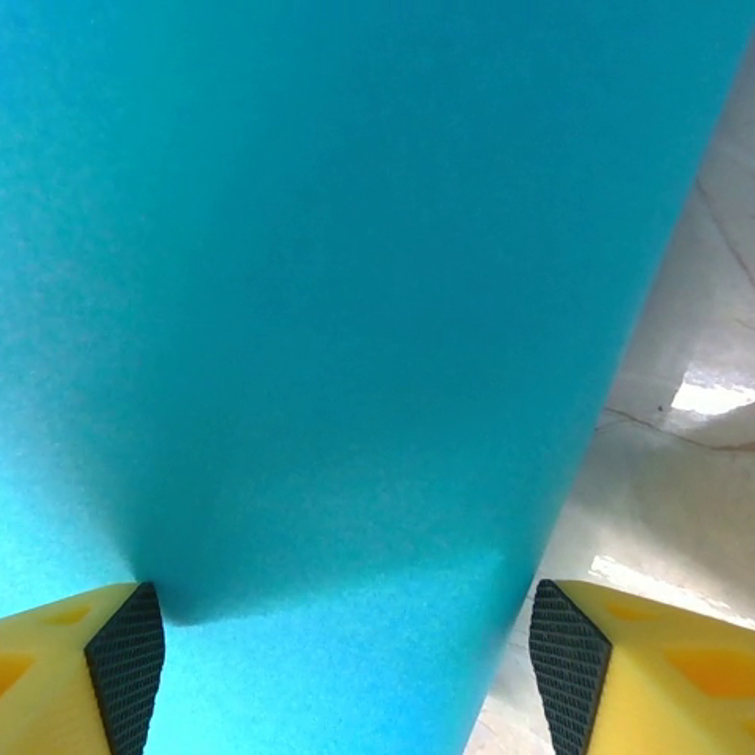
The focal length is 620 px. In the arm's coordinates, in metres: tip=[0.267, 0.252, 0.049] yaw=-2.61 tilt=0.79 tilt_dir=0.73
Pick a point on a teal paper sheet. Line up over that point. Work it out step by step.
Teal paper sheet: pixel (239, 302)
Going straight down, the gripper lands at: (360, 599)
Offset right in the picture ≈ -0.017 m
Offset up in the picture ≈ 0.047 m
Picture right, in the arm's axes = (cos(yaw), sin(yaw)) = (cos(-2.61), sin(-2.61)) = (-0.862, -0.507)
Picture up, in the arm's axes = (-sin(yaw), cos(yaw)) = (0.507, -0.862)
Move = offset right · picture right + offset up · picture up = -0.017 · (-0.862, -0.507) + 0.047 · (0.507, -0.862) = (0.038, -0.032) m
Goal = tip + move = (0.267, 0.252) + (0.038, -0.032) = (0.305, 0.220) m
Distance to move = √(0.038² + (-0.032)²) = 0.050 m
Lined up before moving (within 0.02 m)? 0.050 ≥ 0.02, so no
